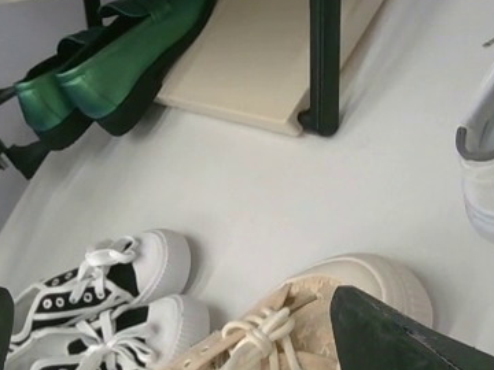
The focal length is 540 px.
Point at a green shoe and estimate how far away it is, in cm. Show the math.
Pixel: (115, 74)
Edges: (102, 10), (174, 60)
Span in the image = √((174 − 102)² + (60 − 10)²) = 88 px
True span ≈ 11.2 cm
Depth = focal length × true span / span in the image = 540 × 11.2 / 88 = 68.7 cm
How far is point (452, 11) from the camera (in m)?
0.446
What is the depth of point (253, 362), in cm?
32.3
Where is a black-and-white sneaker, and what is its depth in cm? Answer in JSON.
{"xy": [133, 270], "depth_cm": 51.7}
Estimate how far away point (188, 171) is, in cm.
60.8
